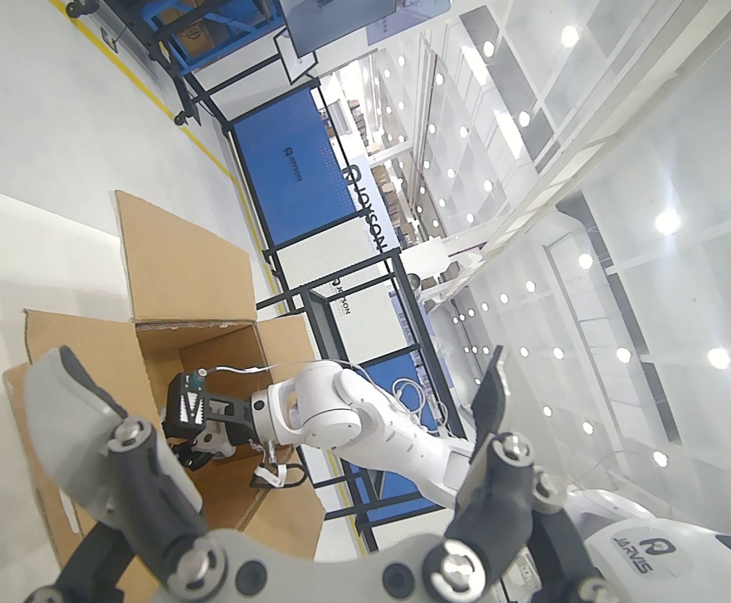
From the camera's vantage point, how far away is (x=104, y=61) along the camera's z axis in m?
1.79

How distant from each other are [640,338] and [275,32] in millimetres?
5393

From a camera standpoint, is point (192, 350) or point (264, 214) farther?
point (264, 214)

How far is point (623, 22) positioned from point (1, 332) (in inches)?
202.46

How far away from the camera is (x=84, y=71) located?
5.218 feet

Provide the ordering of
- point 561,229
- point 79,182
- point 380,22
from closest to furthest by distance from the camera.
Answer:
1. point 79,182
2. point 380,22
3. point 561,229

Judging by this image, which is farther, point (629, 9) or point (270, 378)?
point (629, 9)

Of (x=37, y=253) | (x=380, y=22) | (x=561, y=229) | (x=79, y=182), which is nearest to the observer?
(x=37, y=253)

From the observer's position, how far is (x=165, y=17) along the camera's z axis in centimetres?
235.8

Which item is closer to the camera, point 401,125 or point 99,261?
point 99,261

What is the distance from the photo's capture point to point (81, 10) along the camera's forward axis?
1.60 metres

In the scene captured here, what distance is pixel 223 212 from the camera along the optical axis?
278.0cm

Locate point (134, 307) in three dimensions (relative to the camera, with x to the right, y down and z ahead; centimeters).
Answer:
(-20.0, 0.4, 27.8)

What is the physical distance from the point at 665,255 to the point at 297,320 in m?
5.07

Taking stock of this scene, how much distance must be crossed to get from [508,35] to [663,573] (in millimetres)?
5523

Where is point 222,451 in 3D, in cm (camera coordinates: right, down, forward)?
(-17.7, 18.6, 39.6)

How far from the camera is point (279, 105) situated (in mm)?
3517

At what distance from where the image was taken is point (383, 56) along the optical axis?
510.6 centimetres

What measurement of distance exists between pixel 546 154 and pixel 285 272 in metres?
3.70

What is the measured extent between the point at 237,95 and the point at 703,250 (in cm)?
500.8

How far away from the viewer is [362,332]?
3379 mm

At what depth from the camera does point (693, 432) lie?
4.20m

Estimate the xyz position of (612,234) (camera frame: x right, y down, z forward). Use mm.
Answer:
(3155, -853, 4742)
